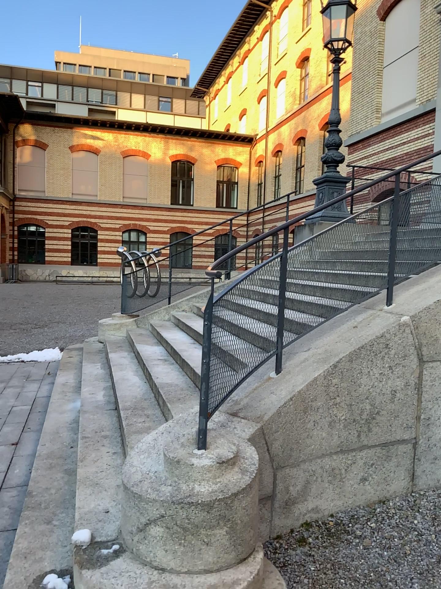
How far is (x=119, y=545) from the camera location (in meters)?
2.33

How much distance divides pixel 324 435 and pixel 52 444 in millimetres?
2242

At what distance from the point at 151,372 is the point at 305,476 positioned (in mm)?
2019

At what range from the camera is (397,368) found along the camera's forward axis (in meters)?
3.38

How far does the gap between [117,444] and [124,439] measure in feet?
0.20

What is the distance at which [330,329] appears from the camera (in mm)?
3572

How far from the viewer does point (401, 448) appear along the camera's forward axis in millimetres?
3441

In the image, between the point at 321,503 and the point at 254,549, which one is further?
the point at 321,503

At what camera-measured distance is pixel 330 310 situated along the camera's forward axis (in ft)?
11.5

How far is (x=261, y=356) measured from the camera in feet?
10.3

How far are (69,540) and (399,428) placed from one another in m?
2.27

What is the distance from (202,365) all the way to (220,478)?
527 mm

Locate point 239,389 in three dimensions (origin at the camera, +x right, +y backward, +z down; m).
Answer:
(0.12, -3.12, 0.64)

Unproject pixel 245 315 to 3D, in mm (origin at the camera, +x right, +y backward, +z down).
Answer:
(165, -3059, 170)

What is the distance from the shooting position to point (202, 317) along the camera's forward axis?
2.67 m

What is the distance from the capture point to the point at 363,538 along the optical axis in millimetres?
2910

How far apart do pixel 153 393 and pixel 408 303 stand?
2169 mm

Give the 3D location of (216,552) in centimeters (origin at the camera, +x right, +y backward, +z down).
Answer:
(-2, -217, 118)

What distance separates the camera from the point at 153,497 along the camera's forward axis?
2221mm
